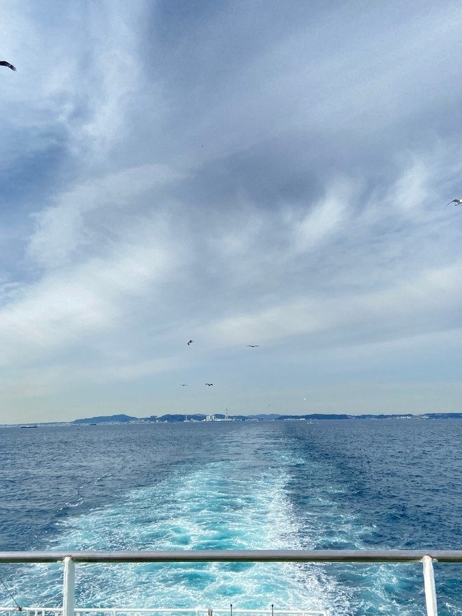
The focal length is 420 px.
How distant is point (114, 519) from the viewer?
21.1 meters

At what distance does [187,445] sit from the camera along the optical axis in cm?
6994

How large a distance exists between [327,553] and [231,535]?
16.7 metres

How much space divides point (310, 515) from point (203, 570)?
9410 mm

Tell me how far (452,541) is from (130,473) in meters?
29.6

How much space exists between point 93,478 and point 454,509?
30177 millimetres

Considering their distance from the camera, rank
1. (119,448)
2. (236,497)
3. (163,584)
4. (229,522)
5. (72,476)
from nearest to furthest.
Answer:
(163,584) < (229,522) < (236,497) < (72,476) < (119,448)

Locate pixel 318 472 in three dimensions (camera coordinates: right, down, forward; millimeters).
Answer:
(7531, 14339, 35612)

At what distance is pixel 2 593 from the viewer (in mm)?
12682

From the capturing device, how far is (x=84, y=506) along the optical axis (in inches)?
1023

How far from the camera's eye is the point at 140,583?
40.8 feet

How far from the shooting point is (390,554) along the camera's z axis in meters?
2.11

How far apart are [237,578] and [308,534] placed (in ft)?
20.6

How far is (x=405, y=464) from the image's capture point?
4595 centimetres

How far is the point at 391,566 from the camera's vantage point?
48.9ft

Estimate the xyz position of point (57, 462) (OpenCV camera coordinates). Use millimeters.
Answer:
(-24085, 21690, 57417)

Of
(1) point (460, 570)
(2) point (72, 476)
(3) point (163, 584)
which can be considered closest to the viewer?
(3) point (163, 584)

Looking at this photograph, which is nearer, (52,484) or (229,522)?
(229,522)

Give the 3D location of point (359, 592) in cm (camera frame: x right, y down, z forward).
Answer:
(390, 866, 1238)

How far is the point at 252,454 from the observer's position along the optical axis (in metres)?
47.5

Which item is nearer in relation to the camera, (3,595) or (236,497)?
(3,595)

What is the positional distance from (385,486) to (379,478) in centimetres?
374
